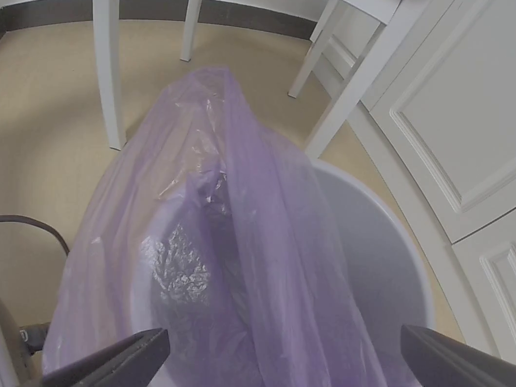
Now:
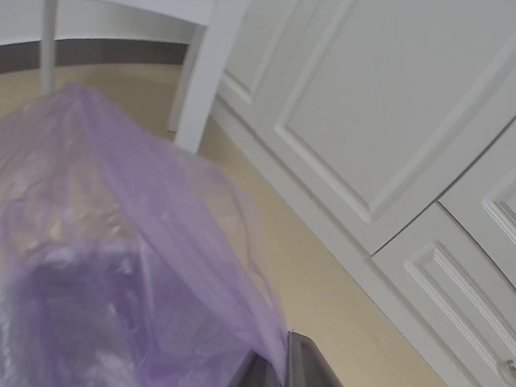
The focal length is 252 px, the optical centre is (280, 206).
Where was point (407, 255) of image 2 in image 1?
[484, 250]
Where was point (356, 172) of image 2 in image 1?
[457, 166]
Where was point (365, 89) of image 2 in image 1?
[479, 94]
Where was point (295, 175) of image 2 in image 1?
[399, 157]
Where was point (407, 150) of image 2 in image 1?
[506, 156]
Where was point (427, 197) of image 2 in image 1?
[514, 201]
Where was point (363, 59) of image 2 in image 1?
[481, 67]
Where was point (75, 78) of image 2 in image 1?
[207, 35]
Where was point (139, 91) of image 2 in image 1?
[264, 57]
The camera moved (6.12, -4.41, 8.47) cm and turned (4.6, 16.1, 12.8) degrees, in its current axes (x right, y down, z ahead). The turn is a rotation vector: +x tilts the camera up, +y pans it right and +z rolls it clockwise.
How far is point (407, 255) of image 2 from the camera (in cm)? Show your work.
Same point in image 1: (484, 250)
Lens distortion: too large to triangulate
Depth by eye ≈ 44.1 cm
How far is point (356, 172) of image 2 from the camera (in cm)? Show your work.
Same point in image 1: (457, 166)
Lens distortion: too large to triangulate
Depth by eye ≈ 47.0 cm
